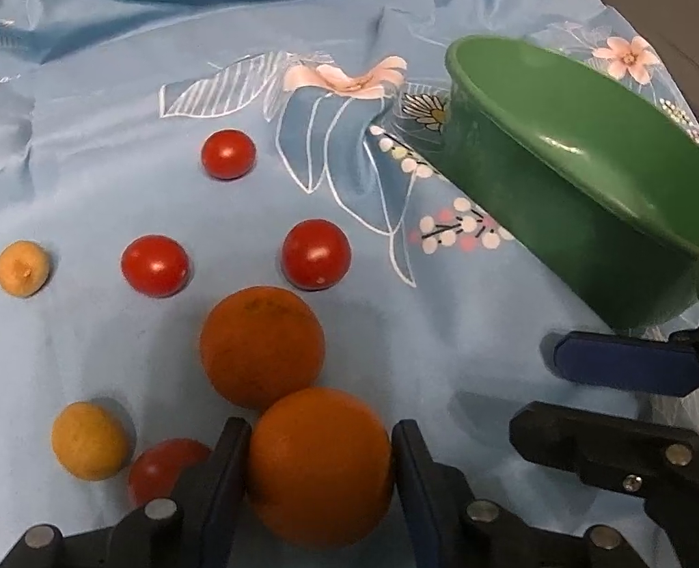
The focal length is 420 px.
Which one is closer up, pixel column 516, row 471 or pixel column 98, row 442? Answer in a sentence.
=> Between pixel column 98, row 442 and pixel column 516, row 471, the nearer to the camera turns out to be pixel column 98, row 442.
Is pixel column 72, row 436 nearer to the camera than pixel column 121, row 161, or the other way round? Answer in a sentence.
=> Of pixel column 72, row 436 and pixel column 121, row 161, the one nearer the lens is pixel column 72, row 436.
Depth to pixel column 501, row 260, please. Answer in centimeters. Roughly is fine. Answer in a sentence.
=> The distance from the camera to pixel column 501, row 260 comes out to 16 centimeters.
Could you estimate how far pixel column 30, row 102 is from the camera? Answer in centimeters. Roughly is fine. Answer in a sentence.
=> The photo places pixel column 30, row 102 at a depth of 25 centimeters.
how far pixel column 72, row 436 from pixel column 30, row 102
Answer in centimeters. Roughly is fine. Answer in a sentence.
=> As the crow flies, pixel column 72, row 436 to pixel column 30, row 102 is 30 centimeters.
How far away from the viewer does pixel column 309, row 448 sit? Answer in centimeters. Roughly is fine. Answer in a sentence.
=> From the lens, pixel column 309, row 448 is about 9 centimeters away.
